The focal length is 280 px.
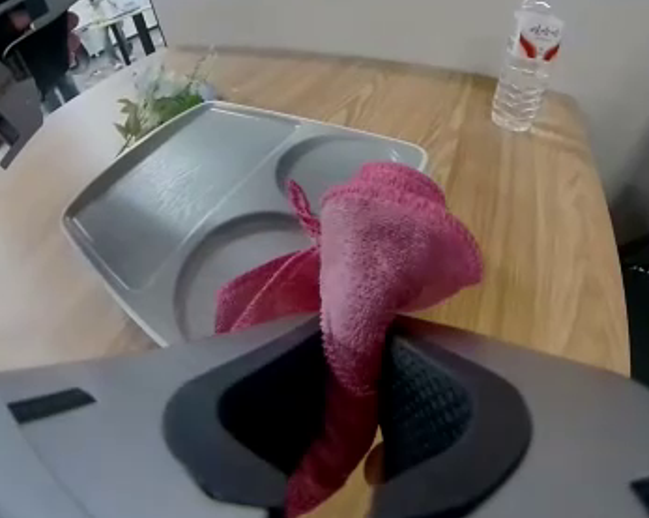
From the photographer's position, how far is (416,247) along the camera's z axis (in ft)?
0.318

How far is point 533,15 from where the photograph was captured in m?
0.185

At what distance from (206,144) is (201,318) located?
16.3cm

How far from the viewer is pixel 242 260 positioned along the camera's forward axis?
0.578 ft

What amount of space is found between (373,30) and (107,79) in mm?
818

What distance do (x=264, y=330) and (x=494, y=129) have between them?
394mm

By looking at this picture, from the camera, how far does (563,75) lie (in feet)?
1.068

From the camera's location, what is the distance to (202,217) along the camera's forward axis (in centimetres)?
19.4

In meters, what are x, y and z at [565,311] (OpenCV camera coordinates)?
(0.196, 0.056, 0.195)

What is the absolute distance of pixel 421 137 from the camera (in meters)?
0.334

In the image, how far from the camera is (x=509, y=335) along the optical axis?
0.199m

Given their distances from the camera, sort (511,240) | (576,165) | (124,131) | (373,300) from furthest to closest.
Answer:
(124,131) → (576,165) → (511,240) → (373,300)

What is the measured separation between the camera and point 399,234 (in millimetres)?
97

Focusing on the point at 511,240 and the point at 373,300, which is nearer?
the point at 373,300

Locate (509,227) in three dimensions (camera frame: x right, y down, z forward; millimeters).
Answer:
(181, -23, 246)

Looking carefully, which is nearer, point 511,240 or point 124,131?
point 511,240

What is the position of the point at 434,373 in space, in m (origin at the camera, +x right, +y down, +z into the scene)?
(0.029, 0.032, 0.075)

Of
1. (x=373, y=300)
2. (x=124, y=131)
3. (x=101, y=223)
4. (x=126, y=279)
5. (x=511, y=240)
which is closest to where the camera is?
(x=373, y=300)

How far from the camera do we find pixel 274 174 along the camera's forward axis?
20.3cm

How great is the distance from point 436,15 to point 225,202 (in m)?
0.500

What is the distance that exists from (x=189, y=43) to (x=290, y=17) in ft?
1.406

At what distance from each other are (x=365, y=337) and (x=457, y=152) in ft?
1.000
